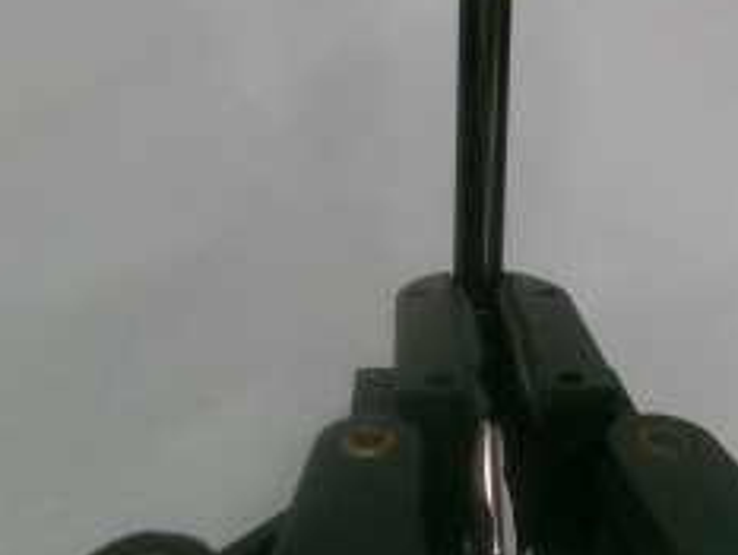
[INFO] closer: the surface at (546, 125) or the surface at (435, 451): the surface at (435, 451)
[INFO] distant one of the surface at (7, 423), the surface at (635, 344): the surface at (635, 344)
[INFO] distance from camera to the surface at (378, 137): 15.7 centimetres
